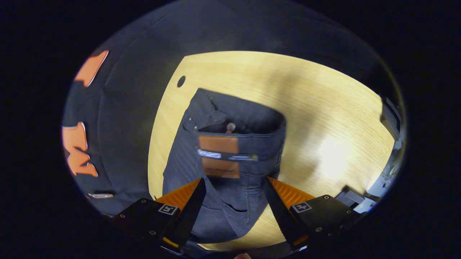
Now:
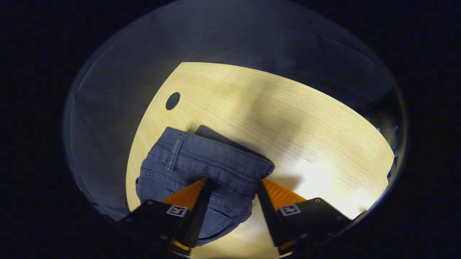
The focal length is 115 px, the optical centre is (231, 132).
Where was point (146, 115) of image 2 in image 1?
[163, 97]
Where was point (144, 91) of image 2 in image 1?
[160, 80]
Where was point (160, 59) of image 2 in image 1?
[168, 56]
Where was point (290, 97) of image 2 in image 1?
[247, 62]
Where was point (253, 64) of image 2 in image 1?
[242, 48]
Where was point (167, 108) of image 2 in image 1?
[178, 86]
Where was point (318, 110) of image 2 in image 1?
[265, 65]
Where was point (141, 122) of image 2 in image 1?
[160, 102]
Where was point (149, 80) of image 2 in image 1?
[163, 71]
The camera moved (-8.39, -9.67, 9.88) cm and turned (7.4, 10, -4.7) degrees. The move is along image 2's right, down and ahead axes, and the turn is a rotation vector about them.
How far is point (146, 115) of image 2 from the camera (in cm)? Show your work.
Same point in image 1: (163, 97)
Lens distortion: too large to triangulate
Estimated depth ≈ 32.2 cm
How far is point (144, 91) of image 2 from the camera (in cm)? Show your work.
Same point in image 1: (160, 80)
Lens distortion: too large to triangulate
Estimated depth ≈ 28.1 cm
